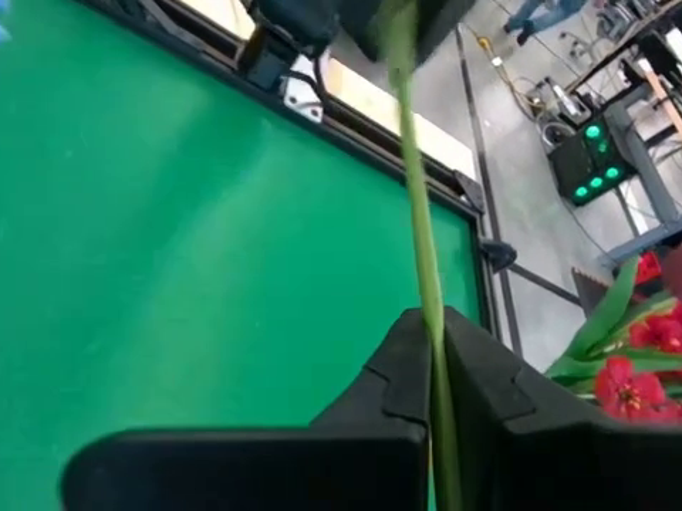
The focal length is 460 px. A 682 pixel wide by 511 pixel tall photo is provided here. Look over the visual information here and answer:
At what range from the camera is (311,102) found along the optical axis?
56.7 centimetres

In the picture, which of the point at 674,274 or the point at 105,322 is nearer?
the point at 674,274

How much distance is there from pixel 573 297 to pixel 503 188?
751mm

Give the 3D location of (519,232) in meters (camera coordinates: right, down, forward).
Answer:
(1.017, -0.135, 2.538)

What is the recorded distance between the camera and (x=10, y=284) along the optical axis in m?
0.326

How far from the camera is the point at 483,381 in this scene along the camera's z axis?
0.218 feet

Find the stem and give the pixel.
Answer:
[425, 256]

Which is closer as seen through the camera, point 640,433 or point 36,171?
point 640,433

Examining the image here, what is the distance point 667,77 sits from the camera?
3.101 m

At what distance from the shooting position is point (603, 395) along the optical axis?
0.224m

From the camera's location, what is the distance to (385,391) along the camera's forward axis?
65 millimetres

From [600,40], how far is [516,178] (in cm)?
291.2

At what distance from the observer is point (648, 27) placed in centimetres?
305.9

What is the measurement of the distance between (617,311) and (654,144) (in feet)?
12.013

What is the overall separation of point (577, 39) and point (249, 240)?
547.2 cm

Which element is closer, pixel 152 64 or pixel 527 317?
pixel 152 64

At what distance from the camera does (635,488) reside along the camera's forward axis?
3.3cm

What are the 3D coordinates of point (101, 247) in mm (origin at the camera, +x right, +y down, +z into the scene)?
(-185, -6, 371)
